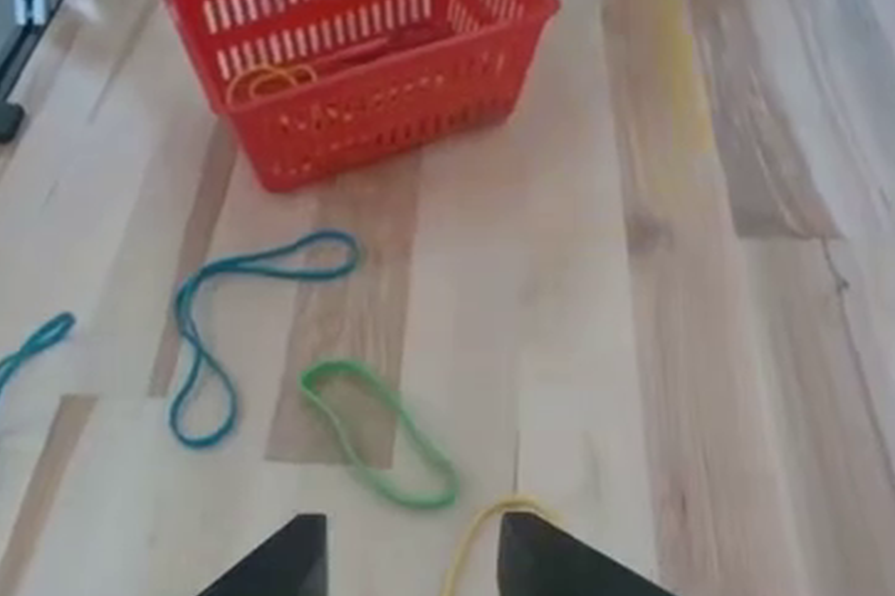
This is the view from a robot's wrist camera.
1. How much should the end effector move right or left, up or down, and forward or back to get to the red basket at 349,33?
left 0.7 centimeters; up 9.1 centimeters; forward 36.1 centimeters
